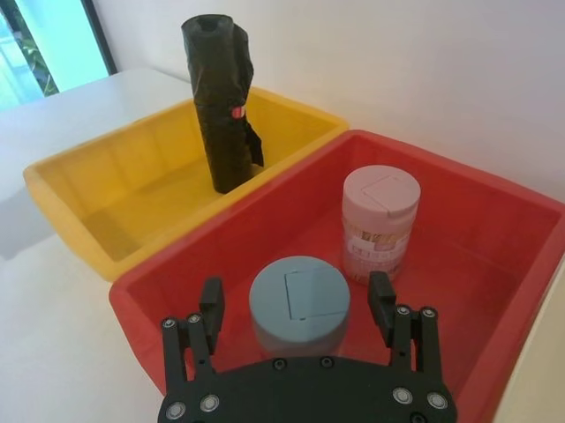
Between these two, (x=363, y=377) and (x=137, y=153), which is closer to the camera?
(x=363, y=377)

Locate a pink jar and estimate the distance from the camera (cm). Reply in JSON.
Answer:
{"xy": [380, 220], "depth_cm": 21.3}

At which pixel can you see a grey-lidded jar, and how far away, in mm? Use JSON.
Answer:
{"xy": [298, 304], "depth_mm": 162}

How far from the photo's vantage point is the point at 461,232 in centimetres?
27.2

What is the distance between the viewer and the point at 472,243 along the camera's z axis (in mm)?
269

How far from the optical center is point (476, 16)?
0.27m

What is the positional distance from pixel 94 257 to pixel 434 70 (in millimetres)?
312

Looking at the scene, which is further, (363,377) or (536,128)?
(536,128)

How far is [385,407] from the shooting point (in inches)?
3.84

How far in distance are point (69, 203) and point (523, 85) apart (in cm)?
40.1

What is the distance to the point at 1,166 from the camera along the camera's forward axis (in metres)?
0.42

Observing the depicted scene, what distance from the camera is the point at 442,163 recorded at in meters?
0.26

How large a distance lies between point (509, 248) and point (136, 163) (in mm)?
340

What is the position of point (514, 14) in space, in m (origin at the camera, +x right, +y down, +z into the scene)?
(0.168, -0.144, 0.251)

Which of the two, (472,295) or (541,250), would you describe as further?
(472,295)

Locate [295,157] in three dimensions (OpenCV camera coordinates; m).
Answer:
(0.009, -0.044, 0.279)

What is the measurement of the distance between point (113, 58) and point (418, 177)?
74.8cm

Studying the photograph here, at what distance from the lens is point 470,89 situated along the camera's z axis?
0.30 meters

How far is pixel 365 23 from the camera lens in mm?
330
